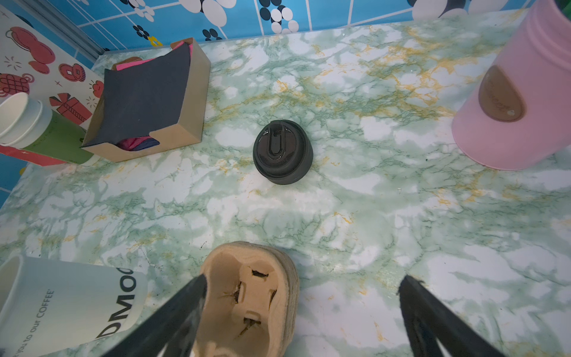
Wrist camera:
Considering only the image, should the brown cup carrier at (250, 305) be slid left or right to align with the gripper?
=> right
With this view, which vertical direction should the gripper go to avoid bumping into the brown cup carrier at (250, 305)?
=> up
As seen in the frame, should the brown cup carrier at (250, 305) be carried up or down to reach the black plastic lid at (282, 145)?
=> up
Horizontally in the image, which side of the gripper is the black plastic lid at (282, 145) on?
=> left
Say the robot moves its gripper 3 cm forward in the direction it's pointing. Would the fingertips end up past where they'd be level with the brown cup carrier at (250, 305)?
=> no
